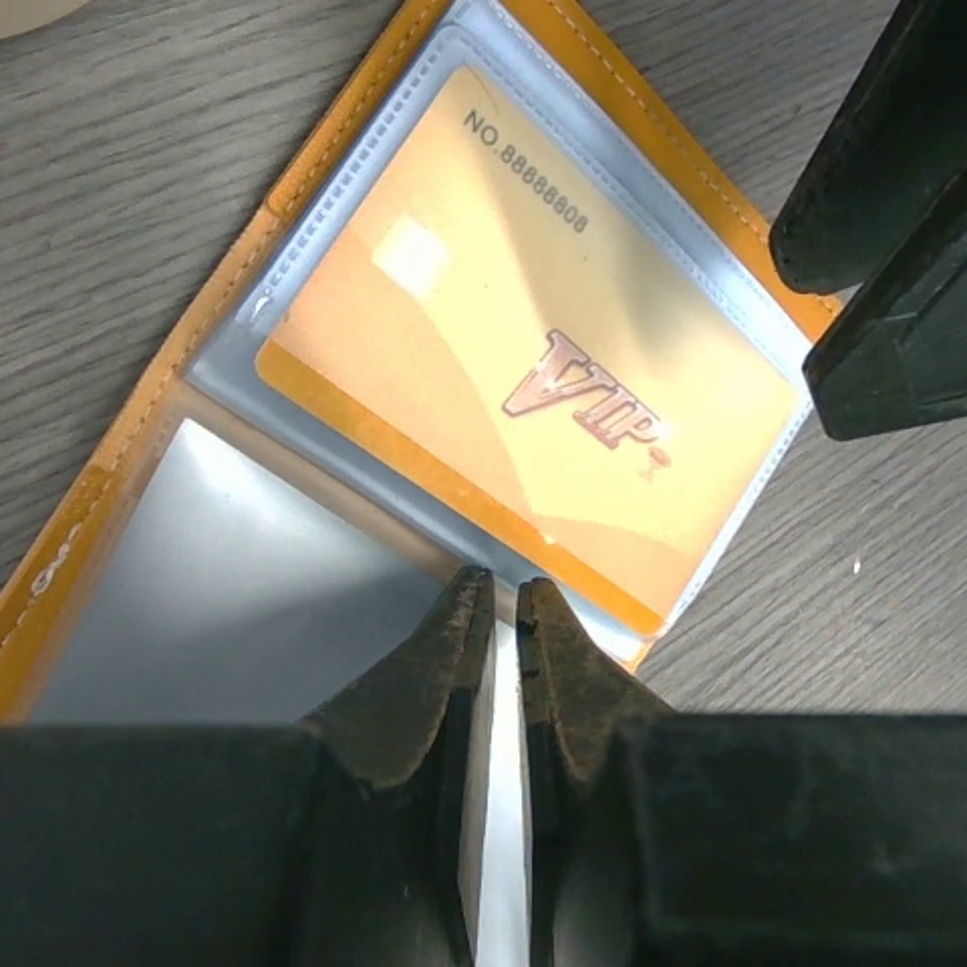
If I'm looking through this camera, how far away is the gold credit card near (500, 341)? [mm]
135 mm
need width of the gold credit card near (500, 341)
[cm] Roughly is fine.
5 cm
